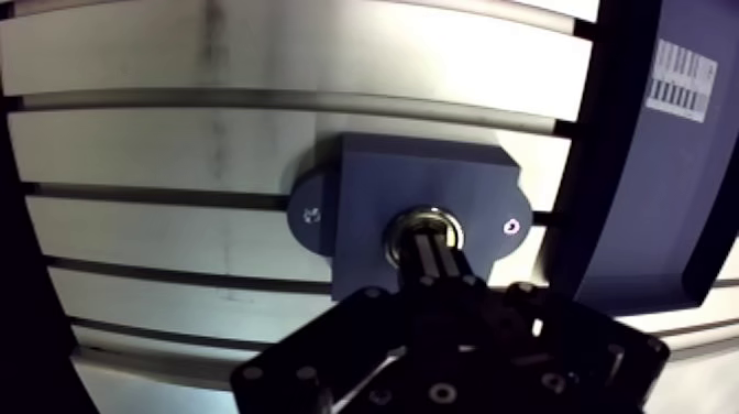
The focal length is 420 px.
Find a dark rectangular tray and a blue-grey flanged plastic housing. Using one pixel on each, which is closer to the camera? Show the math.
Dark rectangular tray: pixel (649, 187), depth ≈ 19.3 cm
Blue-grey flanged plastic housing: pixel (412, 176), depth ≈ 16.5 cm
Depths: 16.5 < 19.3
Closer to the camera: blue-grey flanged plastic housing
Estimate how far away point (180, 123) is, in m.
0.176
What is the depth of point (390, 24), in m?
0.158
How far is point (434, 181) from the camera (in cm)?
16.7
